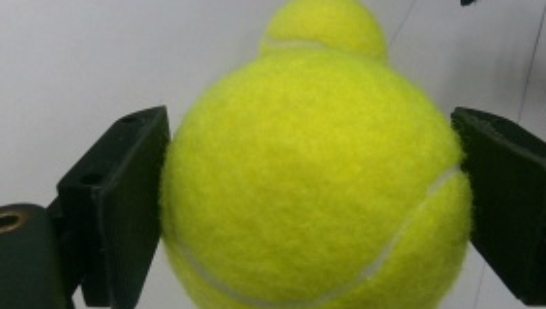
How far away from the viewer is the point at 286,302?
0.080 m

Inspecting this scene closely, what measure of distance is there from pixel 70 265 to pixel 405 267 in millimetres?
62

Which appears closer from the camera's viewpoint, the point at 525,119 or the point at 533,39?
the point at 525,119

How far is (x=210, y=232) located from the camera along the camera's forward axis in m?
0.084

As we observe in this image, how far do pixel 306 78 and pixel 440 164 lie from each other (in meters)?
0.033

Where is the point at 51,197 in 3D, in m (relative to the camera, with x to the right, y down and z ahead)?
(-0.105, 0.020, 0.200)

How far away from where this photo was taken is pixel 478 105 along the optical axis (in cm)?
26.7

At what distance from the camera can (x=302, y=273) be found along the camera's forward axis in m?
0.078

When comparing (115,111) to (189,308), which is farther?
(115,111)

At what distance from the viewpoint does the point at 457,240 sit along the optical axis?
8.6 cm

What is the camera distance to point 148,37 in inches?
10.65

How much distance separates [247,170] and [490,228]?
56 millimetres

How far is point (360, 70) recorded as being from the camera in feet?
0.301

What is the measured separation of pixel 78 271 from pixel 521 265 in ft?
0.282

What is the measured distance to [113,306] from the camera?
82 millimetres

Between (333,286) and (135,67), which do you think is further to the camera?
(135,67)

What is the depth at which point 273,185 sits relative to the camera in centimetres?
8.0

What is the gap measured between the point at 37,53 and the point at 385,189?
245 millimetres

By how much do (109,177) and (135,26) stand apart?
22.3cm

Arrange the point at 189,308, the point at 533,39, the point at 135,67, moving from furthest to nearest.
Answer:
the point at 533,39 > the point at 135,67 > the point at 189,308

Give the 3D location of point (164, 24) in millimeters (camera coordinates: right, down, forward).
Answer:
(-71, -85, 280)

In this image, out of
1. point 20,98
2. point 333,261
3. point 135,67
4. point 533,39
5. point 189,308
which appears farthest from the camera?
point 533,39

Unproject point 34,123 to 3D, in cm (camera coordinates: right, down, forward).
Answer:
(-12.5, -1.6, 22.3)
